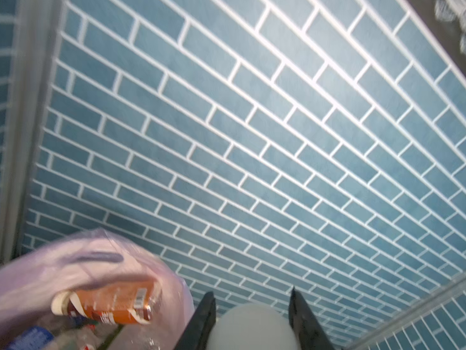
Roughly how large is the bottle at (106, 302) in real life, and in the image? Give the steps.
True size ≈ 17.2 cm
Edges: (51, 302), (159, 302)
Apparent size = 159 − 51 = 108 px
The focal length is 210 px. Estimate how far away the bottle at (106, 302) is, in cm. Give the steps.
Depth = focal length × true size ÷ apparent size = 210 × 17.2 ÷ 108 = 33.4 cm
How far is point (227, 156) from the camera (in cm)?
44.0
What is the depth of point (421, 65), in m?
0.370
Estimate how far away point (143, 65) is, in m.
0.350
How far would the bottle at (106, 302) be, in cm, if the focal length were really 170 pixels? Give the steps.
Depth = focal length × true size ÷ apparent size = 170 × 17.2 ÷ 108 = 27.1 cm
